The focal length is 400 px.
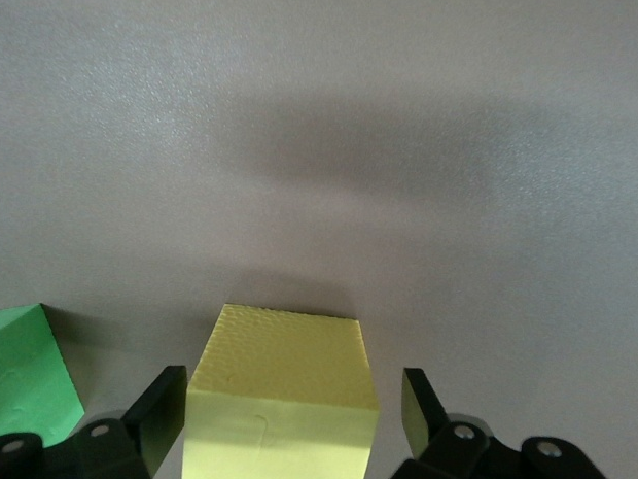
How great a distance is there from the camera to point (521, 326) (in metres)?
0.184

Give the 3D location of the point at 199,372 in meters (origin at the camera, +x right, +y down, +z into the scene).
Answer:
(-0.039, 0.044, 0.130)

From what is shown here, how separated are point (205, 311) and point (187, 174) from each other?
0.200ft

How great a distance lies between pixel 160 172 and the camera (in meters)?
0.160

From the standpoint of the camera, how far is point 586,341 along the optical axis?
187mm

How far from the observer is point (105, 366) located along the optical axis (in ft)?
0.609

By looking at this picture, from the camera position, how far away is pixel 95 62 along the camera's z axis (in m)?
0.148

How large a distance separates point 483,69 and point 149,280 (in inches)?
6.36

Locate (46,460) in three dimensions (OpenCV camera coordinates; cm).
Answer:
(-7.0, 5.7, 10.1)

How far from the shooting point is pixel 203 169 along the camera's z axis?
0.160m

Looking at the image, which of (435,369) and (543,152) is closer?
(543,152)

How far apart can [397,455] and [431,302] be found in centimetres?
8.8

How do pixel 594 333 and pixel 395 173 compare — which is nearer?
pixel 395 173

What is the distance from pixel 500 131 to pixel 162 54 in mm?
134

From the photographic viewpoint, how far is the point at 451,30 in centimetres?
14.8

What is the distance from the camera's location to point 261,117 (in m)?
0.155

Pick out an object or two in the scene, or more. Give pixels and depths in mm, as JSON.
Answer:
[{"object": "yellow block", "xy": [280, 397], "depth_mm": 124}, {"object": "green block", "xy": [27, 374], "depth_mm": 162}]
